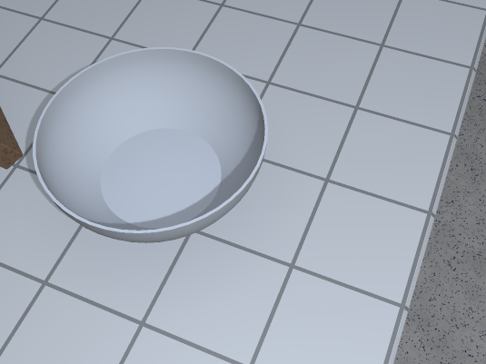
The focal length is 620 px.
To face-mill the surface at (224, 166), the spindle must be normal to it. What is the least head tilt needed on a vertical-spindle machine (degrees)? 41
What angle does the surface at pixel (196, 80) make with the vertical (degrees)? 26
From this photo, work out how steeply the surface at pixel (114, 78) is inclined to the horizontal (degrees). 69
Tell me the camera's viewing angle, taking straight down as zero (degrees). 34
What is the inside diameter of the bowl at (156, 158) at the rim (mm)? 119
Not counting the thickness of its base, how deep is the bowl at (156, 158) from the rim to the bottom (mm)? 42
